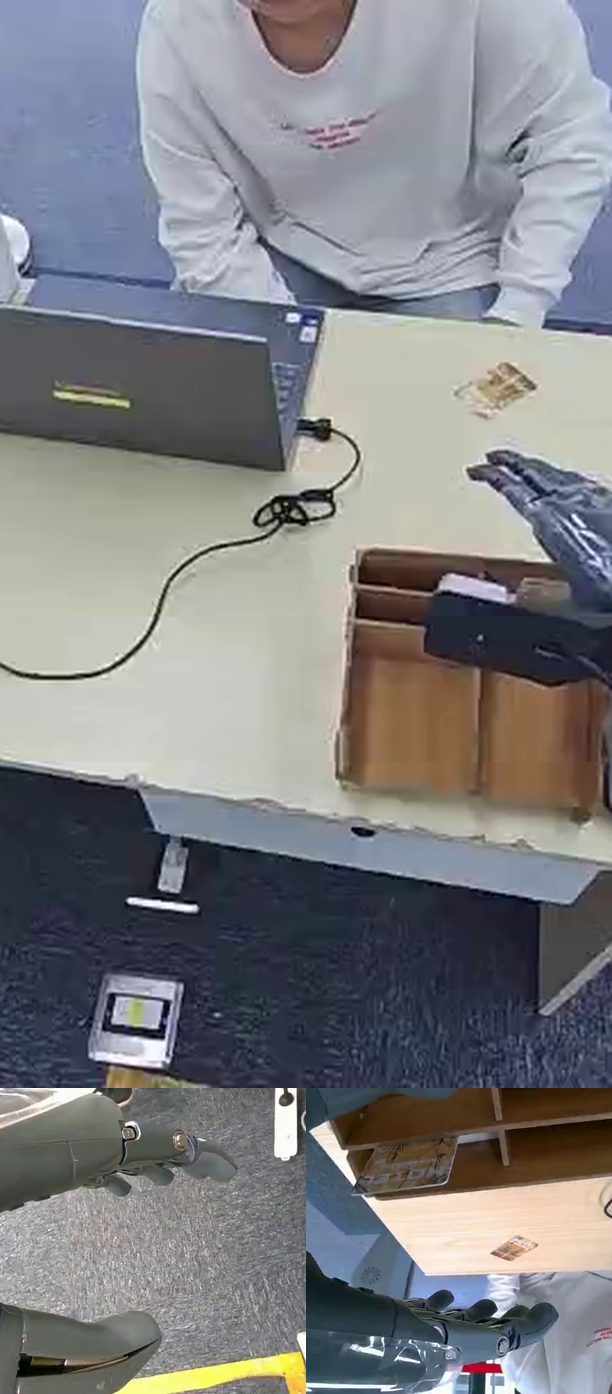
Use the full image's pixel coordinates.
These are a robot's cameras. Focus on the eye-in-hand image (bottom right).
[request] What distance separates the surface at 394,1144 from the camera in centimeters? Format: JSON
[reply] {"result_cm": 17.2}
[request] From where the camera sits, does the card near 407,1164 lie nearer than the surface at 368,1264? Format: JSON
[reply] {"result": true}
[request] Give the range difference of the surface at 608,1200 relative to the wooden tray near 593,1149. Use centimeters. Format: JSON
[reply] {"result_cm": 21.2}
